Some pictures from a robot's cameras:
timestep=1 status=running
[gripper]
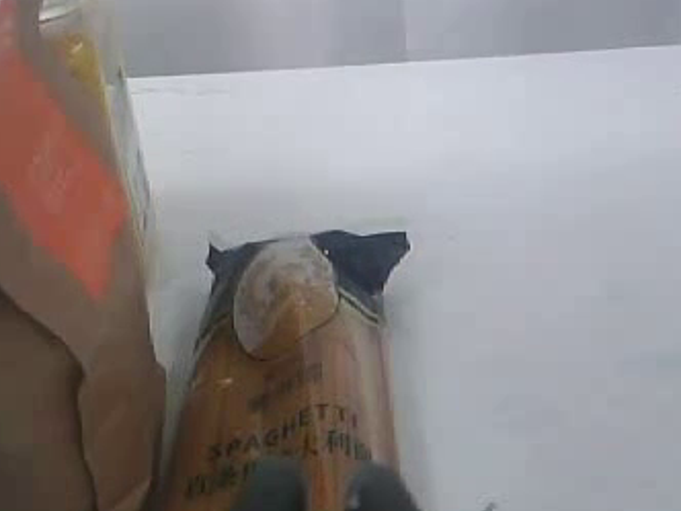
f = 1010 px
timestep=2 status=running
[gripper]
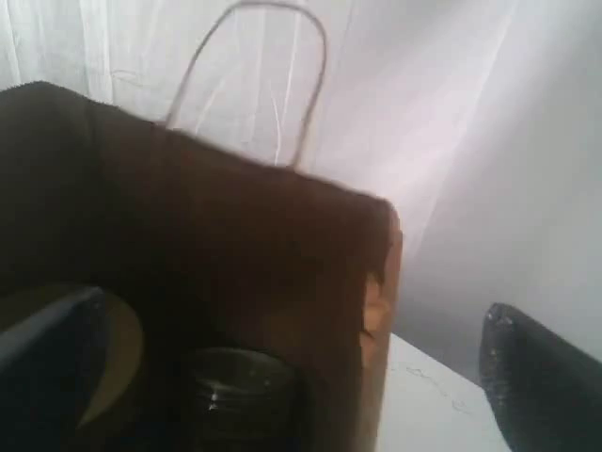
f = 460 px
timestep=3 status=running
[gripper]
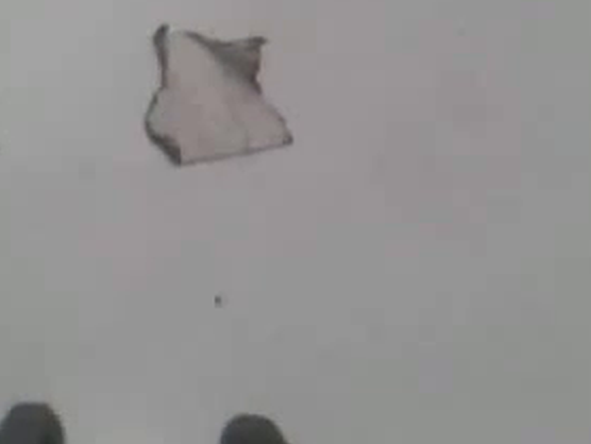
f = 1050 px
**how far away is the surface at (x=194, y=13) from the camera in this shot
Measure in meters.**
~0.15m.

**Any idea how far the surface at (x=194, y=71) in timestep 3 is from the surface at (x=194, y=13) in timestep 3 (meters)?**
~0.01m.

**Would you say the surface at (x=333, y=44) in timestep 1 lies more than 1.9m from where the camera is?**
No.

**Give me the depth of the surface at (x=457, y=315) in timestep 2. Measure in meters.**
~0.52m.

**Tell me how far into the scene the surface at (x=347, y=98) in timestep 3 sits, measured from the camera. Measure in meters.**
~0.15m.

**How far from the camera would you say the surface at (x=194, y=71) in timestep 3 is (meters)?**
~0.15m.

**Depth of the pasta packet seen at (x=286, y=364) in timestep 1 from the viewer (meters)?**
~0.38m.

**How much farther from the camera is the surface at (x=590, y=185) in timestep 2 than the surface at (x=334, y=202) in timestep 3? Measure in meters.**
0.24m.

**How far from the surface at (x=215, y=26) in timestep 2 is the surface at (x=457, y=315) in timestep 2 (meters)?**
~0.44m.

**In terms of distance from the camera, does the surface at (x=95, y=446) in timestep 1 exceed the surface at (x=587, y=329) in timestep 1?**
No.

